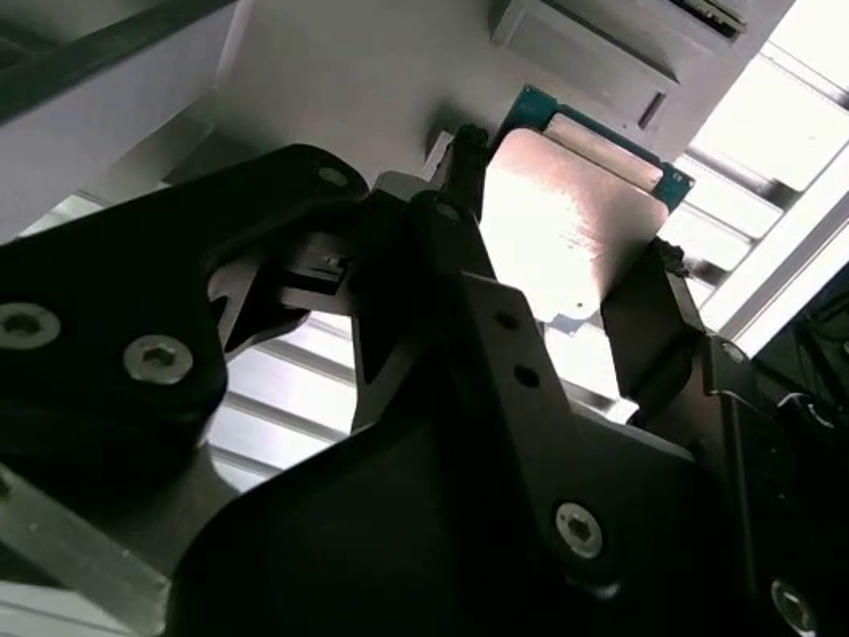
estimated width of the grey moulded holder block near (536,31) (millimetres): 17
the grey moulded holder block near (536,31) depth from viewpoint (millimetres): 183
